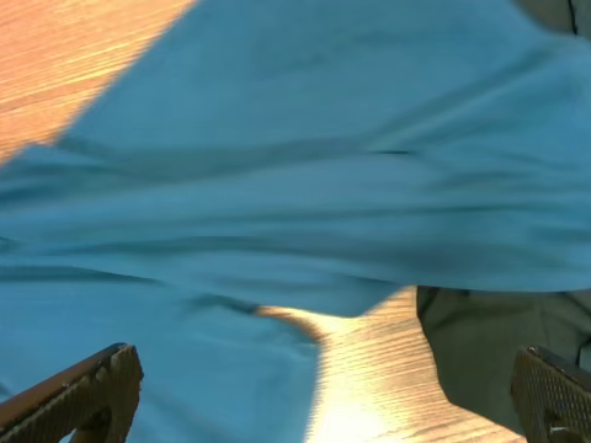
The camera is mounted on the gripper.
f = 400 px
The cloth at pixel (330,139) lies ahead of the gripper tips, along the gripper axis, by 28.8 cm.
